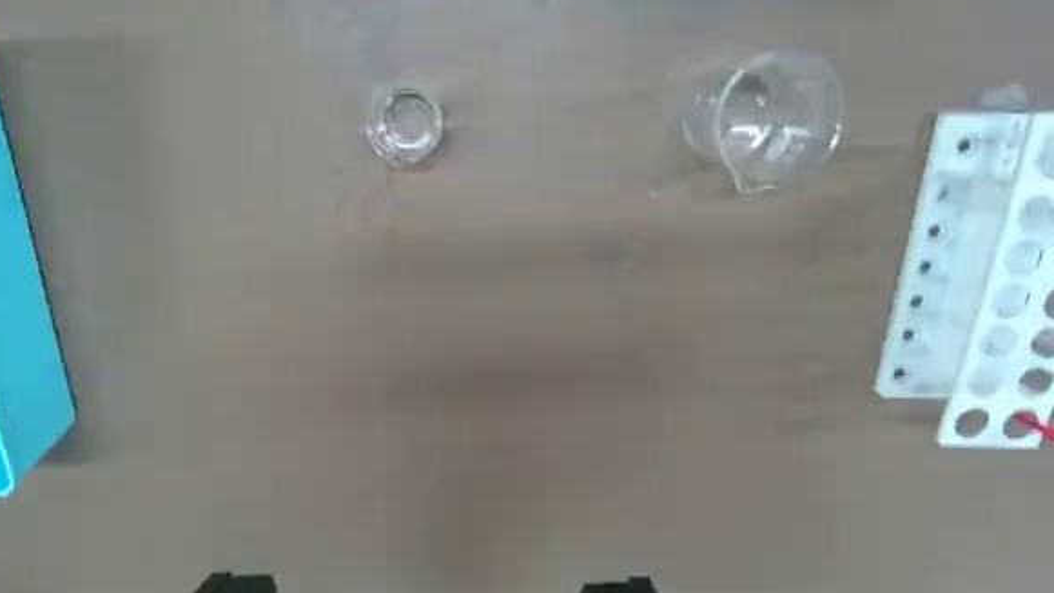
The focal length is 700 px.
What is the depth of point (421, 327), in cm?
56.7
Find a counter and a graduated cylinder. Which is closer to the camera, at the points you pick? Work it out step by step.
Counter: pixel (476, 383), depth ≈ 58.4 cm
Graduated cylinder: pixel (766, 115), depth ≈ 50.4 cm
Compare the depths: 50.4 < 58.4
Answer: graduated cylinder
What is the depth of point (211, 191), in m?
0.53
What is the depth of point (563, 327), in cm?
56.5
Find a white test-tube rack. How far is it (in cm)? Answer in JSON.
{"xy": [982, 289], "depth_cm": 45.2}
